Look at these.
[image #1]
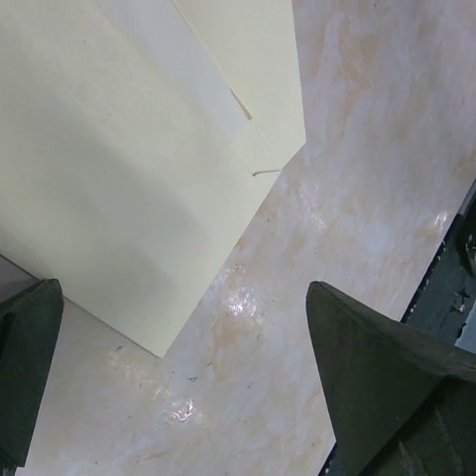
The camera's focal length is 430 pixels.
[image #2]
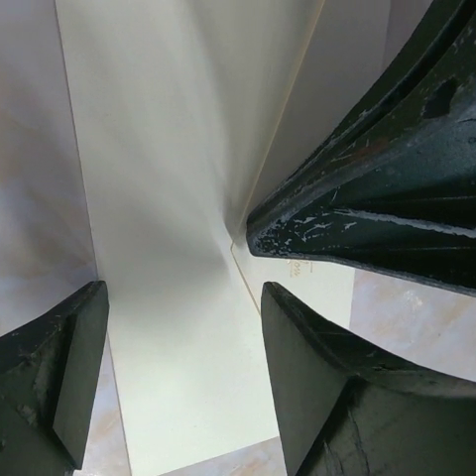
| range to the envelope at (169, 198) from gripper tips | 33 millimetres |
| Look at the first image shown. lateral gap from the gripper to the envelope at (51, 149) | left by 43 millimetres |
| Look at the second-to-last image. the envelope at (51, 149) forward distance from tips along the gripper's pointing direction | 33 millimetres |
